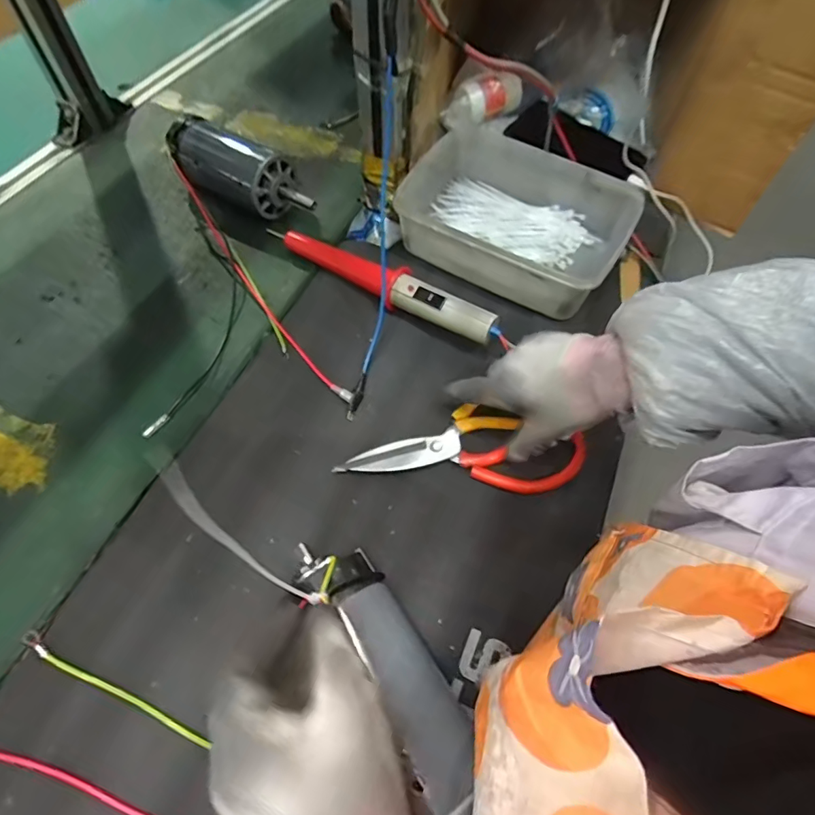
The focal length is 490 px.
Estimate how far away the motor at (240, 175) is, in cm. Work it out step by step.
Opposite edges: (166, 135), (316, 205)
Real span ~ 19.4 cm
Span in pixels = sqrt((316 - 166)**2 + (205 - 135)**2) = 166 px
Distance = focal length * real span / span in pixels = 490 * 19.4 / 166 = 57.3 cm
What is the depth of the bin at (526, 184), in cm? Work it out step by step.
Opposite edges: (408, 172), (617, 261)
Real span ~ 23.8 cm
Span in pixels = sqrt((617 - 408)**2 + (261 - 172)**2) = 227 px
Distance = focal length * real span / span in pixels = 490 * 23.8 / 227 = 51.4 cm
